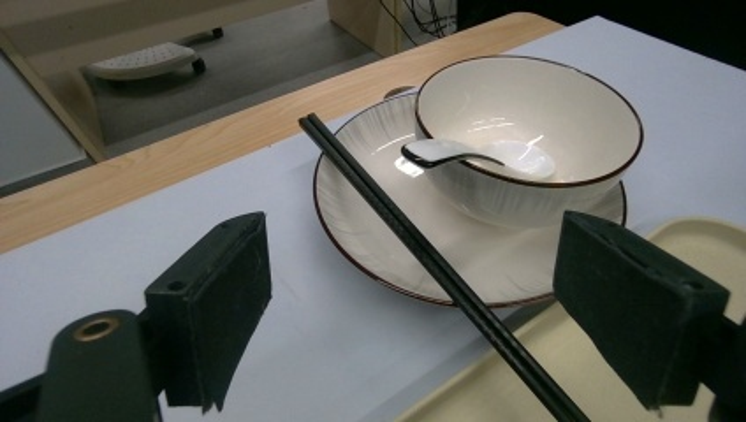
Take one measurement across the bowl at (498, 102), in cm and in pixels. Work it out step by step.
True span ≈ 10.4 cm
Edge pixels: (418, 133), (637, 151)
Span in the image = √((637 - 418)² + (151 - 133)²) = 220 px
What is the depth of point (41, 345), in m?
0.20
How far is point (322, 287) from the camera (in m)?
0.22
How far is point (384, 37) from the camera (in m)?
1.55
